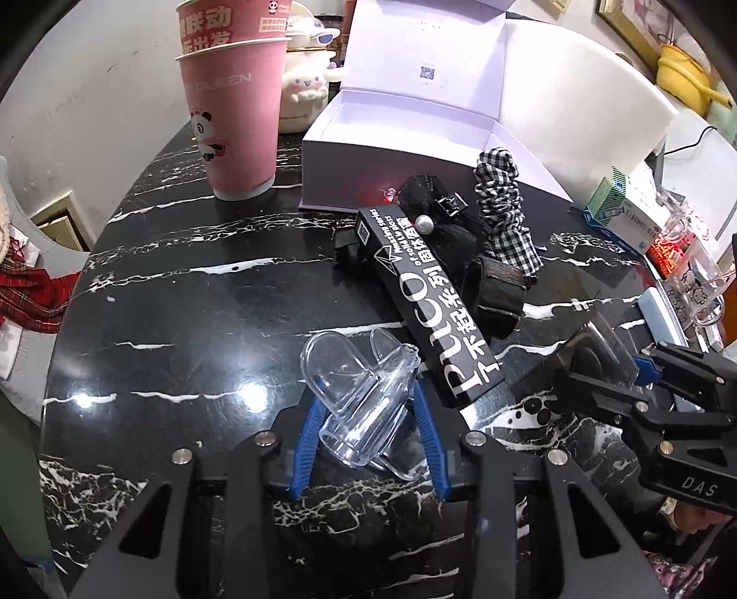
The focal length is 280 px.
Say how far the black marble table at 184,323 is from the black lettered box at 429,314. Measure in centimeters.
Looks like 13.5 cm.

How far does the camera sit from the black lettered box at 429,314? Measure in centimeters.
Roughly 13.1 cm.

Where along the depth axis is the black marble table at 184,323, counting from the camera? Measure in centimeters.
13.9 cm from the camera.

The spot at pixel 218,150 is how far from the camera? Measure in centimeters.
About 16.3 cm from the camera.

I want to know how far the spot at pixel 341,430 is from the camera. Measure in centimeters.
9.4 cm, roughly.

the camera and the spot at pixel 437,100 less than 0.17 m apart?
no

